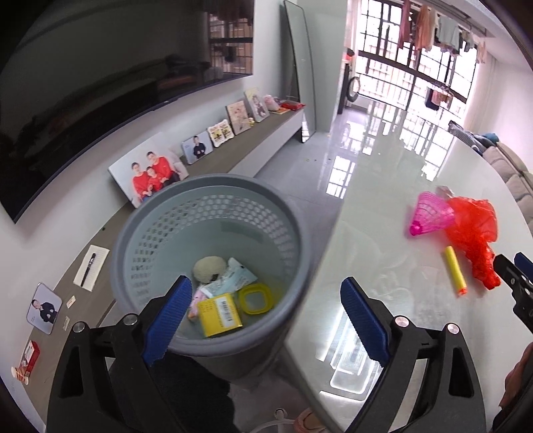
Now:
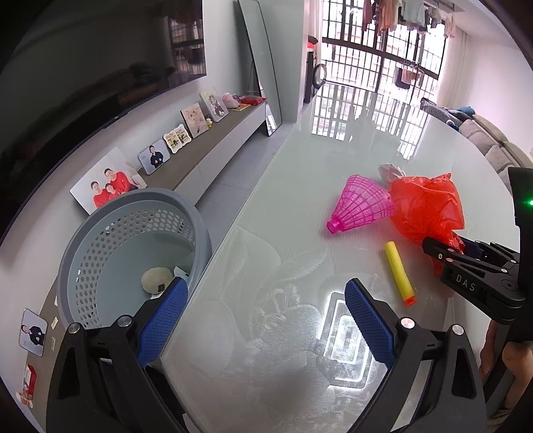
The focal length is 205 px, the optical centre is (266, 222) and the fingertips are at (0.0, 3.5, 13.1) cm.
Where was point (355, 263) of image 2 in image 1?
[428, 259]
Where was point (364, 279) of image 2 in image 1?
[434, 272]
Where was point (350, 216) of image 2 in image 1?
[427, 223]
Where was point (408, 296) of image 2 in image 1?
[461, 288]
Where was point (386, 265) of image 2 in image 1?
[446, 263]
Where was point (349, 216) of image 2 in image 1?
[426, 223]
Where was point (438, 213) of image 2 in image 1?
[481, 226]
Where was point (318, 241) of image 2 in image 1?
[404, 240]
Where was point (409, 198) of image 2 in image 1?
[462, 213]
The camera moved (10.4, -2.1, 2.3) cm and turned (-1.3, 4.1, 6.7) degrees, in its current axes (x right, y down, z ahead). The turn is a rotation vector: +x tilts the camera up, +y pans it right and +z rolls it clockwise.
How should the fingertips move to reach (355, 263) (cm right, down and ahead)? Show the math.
Same point in image 1: (428, 259)
Lens distortion: too large to triangulate
Depth: about 18.5 cm
Right of the camera: about 8.7 cm
Down from the camera: about 4.0 cm
Offset = (right, down, depth) - fingertips = (8.7, 4.0, 18.5) - (0.0, 3.5, 13.1) = (8.7, 0.5, 5.4) cm
Between the fingers? no
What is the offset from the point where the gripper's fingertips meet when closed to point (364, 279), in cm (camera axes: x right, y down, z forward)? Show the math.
Same point in image 1: (434, 272)
Lens distortion: too large to triangulate
Depth: about 17.3 cm
Right of the camera: about 9.3 cm
Down from the camera: about 5.4 cm
Offset = (right, down, depth) - fingertips = (9.3, 5.4, 17.3) - (0.0, 3.5, 13.1) = (9.3, 1.9, 4.2) cm
Between the fingers? no
